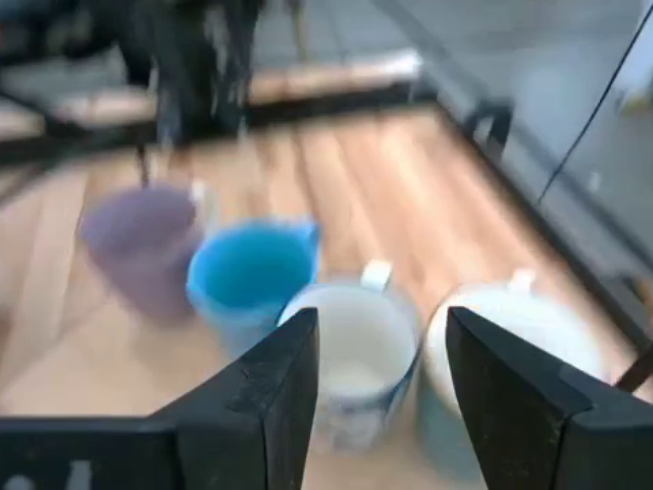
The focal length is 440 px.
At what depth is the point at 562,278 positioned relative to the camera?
0.472 metres

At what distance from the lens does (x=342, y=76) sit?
0.779 metres

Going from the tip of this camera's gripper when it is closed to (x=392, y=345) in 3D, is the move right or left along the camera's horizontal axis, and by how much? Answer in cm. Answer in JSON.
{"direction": "right", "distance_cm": 2.4}

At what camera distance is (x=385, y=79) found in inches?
30.07

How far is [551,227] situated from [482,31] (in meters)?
3.117

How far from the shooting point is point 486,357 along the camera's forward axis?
0.081 m

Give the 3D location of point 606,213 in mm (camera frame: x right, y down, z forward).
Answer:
(1185, -136, 1797)

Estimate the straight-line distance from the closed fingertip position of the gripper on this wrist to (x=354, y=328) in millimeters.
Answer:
167

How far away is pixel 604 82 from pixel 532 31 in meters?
0.780

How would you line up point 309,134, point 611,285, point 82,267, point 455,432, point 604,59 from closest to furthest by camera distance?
point 455,432, point 611,285, point 82,267, point 309,134, point 604,59

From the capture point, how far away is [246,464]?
0.167 feet

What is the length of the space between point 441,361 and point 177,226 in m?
0.254

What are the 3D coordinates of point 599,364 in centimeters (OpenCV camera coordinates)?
(14.6, 6.4, 22.6)

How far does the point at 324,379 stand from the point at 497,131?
22.07 inches

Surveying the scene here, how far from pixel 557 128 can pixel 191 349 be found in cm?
239.3

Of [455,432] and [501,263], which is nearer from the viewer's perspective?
[455,432]

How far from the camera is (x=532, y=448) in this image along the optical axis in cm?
6.7

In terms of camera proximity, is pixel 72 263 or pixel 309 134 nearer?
pixel 72 263

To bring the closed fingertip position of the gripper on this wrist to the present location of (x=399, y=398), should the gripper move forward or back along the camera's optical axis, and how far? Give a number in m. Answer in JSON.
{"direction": "forward", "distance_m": 0.145}

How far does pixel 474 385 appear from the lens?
0.087m

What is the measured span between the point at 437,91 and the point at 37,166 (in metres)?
0.623

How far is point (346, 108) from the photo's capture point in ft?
2.313

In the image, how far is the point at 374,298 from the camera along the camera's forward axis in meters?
0.278

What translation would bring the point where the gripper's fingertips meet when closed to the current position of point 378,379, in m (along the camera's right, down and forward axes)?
(0.014, 0.056, 0.136)

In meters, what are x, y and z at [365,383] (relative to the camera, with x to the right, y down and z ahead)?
(0.022, 0.077, 0.245)

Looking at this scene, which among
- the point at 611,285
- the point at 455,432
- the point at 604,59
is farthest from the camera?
the point at 604,59

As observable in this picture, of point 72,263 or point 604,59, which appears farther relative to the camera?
point 604,59
